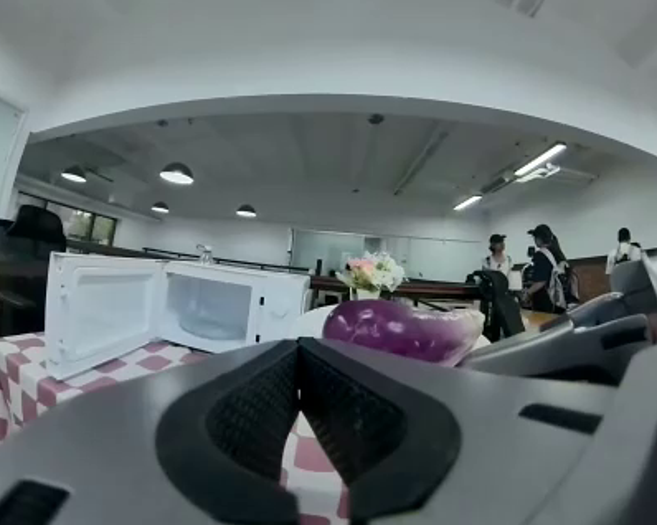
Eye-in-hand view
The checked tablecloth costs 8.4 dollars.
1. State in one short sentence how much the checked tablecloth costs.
The checked tablecloth costs 8.4 dollars.
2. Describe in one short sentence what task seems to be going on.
A gripper seems to be handling a shiny purple object near an open white appliance on a table.
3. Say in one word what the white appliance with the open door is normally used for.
Heating
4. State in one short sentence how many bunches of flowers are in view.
There is one bunch of flowers in view.
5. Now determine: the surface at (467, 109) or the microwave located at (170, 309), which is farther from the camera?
The surface at (467, 109).
